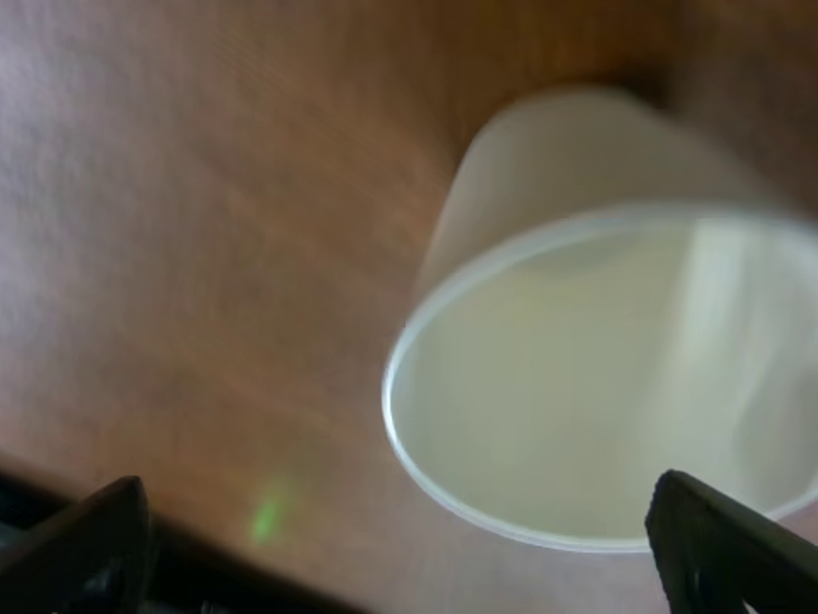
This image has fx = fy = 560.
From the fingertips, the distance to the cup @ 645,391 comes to 6 cm.
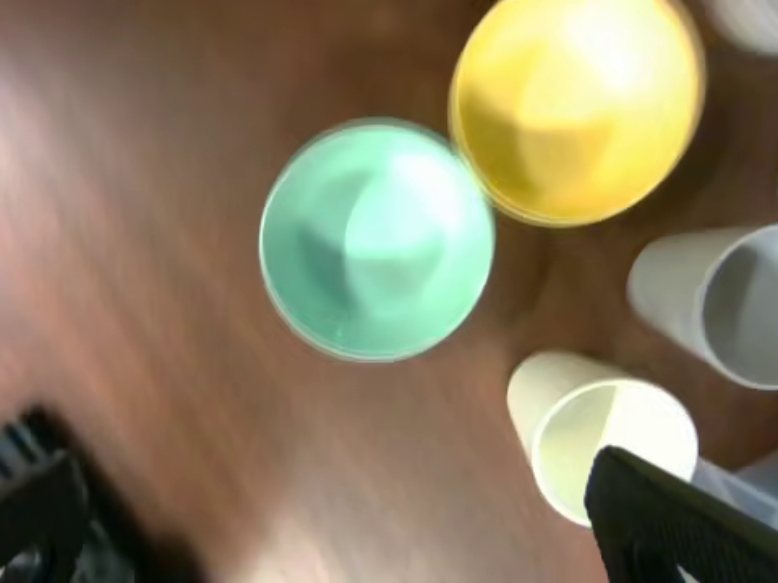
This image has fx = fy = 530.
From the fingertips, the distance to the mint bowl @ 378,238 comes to 23 cm.
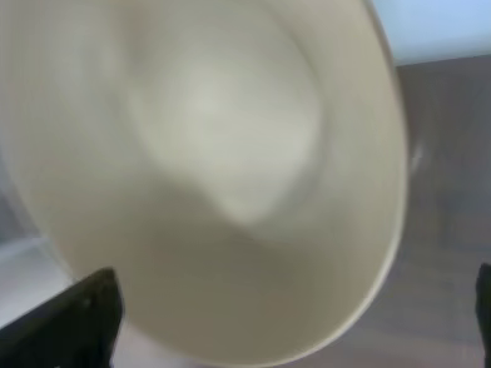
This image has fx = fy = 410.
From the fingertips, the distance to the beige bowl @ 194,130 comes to 12 cm.
